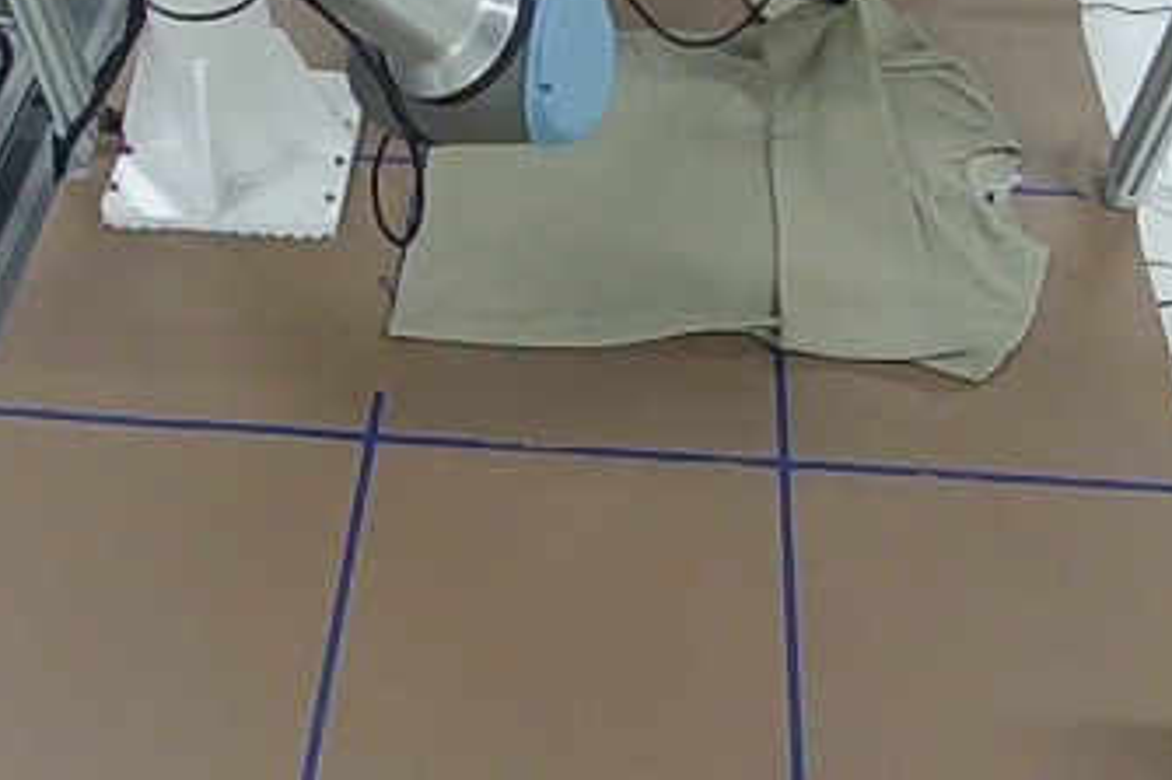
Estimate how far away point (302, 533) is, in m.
1.187
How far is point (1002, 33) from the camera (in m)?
1.628
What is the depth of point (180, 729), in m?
1.076
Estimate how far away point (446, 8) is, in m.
0.827
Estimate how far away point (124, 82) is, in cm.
139.9
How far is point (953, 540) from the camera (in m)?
1.188
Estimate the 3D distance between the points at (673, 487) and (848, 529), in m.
0.166
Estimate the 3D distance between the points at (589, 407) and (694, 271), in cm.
21.9
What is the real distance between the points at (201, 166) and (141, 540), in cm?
47.3
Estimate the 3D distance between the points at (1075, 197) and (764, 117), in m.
0.360
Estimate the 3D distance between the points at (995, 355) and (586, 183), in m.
0.482
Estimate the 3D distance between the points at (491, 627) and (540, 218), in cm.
50.4
